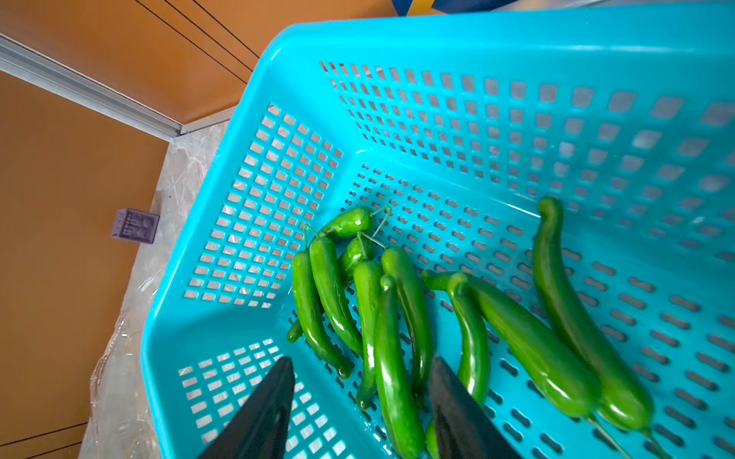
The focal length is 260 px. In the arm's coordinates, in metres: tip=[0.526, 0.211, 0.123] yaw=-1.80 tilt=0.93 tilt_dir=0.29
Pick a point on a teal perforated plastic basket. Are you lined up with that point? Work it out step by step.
Teal perforated plastic basket: pixel (437, 39)
Going straight down, the gripper lands at: (444, 345)
Error right in the image ≈ 0.040 m (as if seen from straight overhead; perspective puts the point's pixel left of the landing spot)
Error up in the image ≈ 0.123 m
Image right, in the arm's axes = (cos(yaw), sin(yaw)) = (cos(-1.80), sin(-1.80)) = (-0.227, -0.974)
Image up, in the arm's axes = (-sin(yaw), cos(yaw)) = (0.974, -0.227)
Move = error right · image right + error up · image up = 0.040 · (-0.227, -0.974) + 0.123 · (0.974, -0.227) = (0.111, -0.067) m
Target = tip + move = (0.526, 0.211) + (0.111, -0.067) = (0.637, 0.144) m
Length of the move = √(0.111² + (-0.067)²) = 0.130 m
Lined up (within 0.02 m)? 0.130 ≥ 0.02, so no
